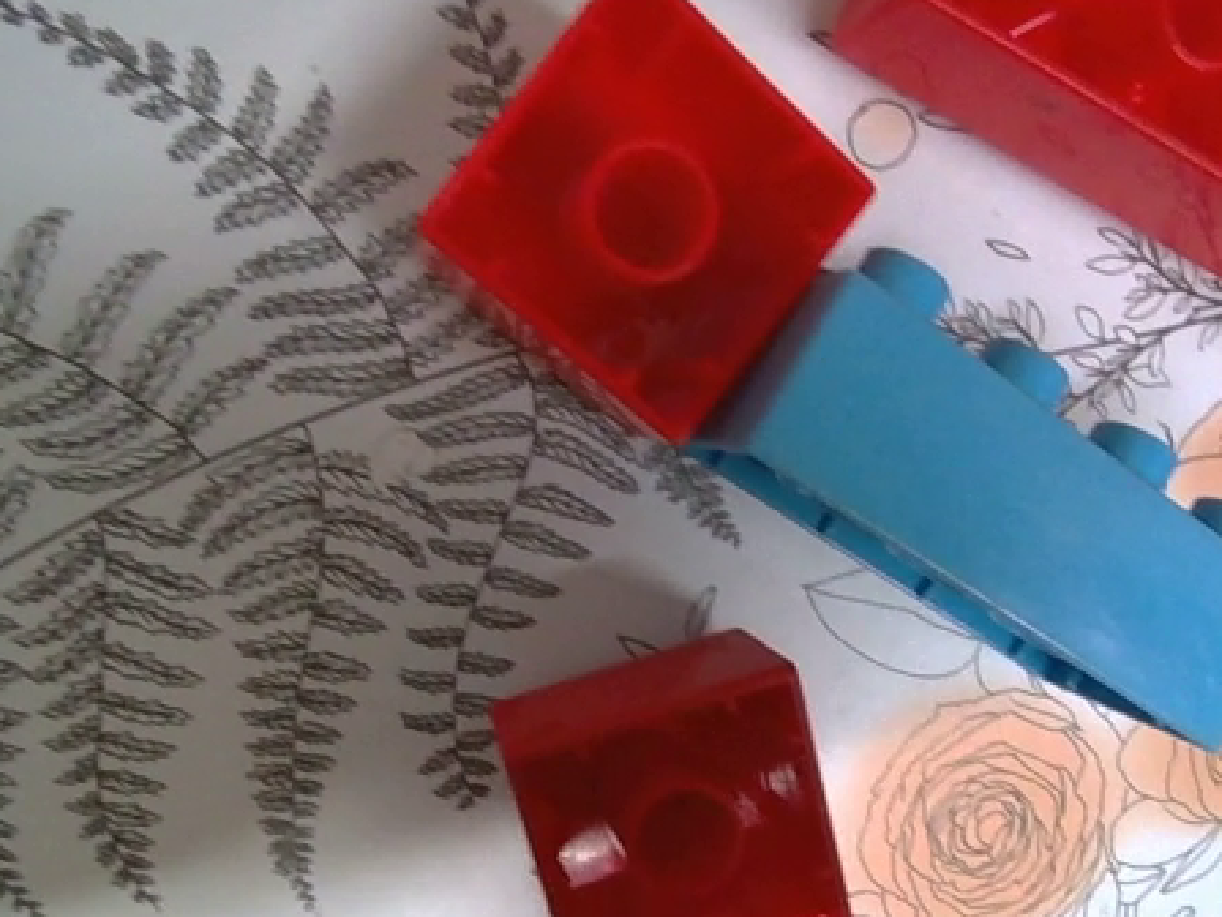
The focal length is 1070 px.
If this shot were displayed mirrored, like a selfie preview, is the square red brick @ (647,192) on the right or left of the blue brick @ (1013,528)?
Right

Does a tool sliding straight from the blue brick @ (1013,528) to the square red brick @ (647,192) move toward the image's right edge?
No

